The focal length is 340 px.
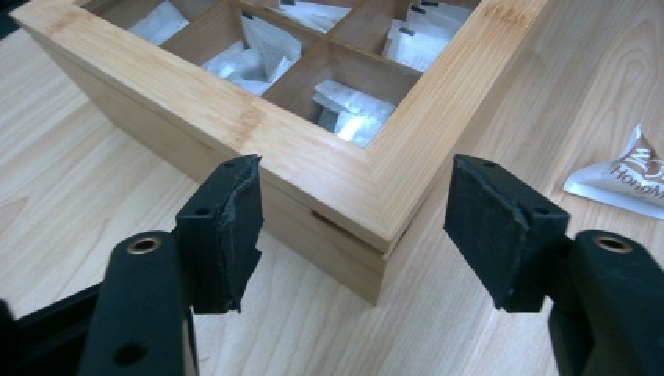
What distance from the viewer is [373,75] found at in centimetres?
16.2

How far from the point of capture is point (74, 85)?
27.5 cm

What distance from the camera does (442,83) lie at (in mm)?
130

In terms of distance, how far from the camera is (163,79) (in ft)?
0.473

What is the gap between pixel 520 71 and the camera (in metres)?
0.249

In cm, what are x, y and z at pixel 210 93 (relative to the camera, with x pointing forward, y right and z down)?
(13.8, -4.9, -3.9)

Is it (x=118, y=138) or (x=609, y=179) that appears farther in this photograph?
(x=118, y=138)

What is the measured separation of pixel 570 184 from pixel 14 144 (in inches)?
14.69

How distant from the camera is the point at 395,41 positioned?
20.4cm

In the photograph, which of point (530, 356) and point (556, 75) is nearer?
point (530, 356)

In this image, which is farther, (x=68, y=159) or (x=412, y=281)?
(x=68, y=159)

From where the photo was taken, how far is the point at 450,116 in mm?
117

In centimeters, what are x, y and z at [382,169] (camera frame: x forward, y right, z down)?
(11.4, 1.7, -0.6)

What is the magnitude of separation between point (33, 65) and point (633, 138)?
1.436ft

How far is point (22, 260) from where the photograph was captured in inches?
7.86

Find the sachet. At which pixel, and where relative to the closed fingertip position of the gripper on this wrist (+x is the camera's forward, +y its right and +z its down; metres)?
(619,168), offset (0.066, 0.142, -0.012)

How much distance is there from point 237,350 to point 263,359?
0.047ft

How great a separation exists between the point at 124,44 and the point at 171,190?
91mm
